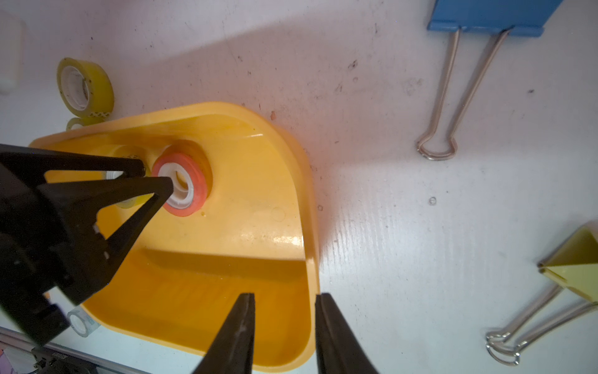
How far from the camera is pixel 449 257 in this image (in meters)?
0.152

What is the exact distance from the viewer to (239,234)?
202 millimetres

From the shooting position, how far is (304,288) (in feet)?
0.610

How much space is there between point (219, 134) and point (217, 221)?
3.11 inches

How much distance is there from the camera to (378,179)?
152mm

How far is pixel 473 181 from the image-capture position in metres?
0.135

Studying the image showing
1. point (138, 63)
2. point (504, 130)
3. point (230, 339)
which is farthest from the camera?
point (138, 63)

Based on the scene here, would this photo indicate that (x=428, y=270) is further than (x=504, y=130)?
Yes

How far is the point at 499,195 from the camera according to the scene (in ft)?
0.436

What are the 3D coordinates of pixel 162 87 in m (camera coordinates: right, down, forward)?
(-0.115, -0.083, 0.188)

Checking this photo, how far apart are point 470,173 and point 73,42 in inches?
14.15

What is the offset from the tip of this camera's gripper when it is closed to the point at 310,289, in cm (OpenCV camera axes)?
(1.0, 0.2, 2.0)

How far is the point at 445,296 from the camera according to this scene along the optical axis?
0.160 metres

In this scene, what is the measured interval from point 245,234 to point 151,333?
0.361 ft

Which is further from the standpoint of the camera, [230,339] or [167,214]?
[167,214]

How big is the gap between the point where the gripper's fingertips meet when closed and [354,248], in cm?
9.3

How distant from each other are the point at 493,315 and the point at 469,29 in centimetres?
18.0

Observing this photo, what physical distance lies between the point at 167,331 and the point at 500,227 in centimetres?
26.4

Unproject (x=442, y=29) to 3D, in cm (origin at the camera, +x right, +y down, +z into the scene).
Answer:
(8.5, -8.2, 11.7)

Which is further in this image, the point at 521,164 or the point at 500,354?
the point at 500,354

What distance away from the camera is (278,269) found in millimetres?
198

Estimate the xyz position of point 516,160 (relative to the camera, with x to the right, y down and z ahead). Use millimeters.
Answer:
(136, -14, 126)

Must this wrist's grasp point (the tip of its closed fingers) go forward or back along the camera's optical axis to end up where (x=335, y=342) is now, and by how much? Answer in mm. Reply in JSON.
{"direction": "back", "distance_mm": 29}

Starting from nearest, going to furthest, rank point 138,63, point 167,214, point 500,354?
point 500,354 → point 138,63 → point 167,214

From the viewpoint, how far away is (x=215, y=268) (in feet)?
0.731

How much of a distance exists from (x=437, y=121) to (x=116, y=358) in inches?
21.27

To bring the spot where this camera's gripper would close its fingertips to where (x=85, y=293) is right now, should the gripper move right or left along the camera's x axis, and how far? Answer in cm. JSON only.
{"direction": "left", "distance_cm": 12.3}
